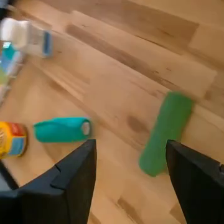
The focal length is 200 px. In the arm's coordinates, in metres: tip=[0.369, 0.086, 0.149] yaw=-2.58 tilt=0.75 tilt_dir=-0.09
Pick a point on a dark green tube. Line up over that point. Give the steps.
Dark green tube: at (164, 134)
Where the gripper would land: (205, 136)
Error right in the picture ≈ -0.041 m
Error up in the picture ≈ 0.004 m
Picture right, in the arm's axes = (cos(yaw), sin(yaw)) = (cos(-2.58), sin(-2.58)) = (-0.846, -0.533)
Picture up, in the arm's axes = (-sin(yaw), cos(yaw)) = (0.533, -0.846)
Move = error right · picture right + error up · picture up = -0.041 · (-0.846, -0.533) + 0.004 · (0.533, -0.846) = (0.037, 0.018) m
New position = tip + move = (0.369, 0.086) + (0.037, 0.018) = (0.406, 0.104) m
Distance to move = √(0.037² + 0.018²) = 0.041 m
Lined up before the move (within 0.02 m)? 0.041 ≥ 0.02, so no
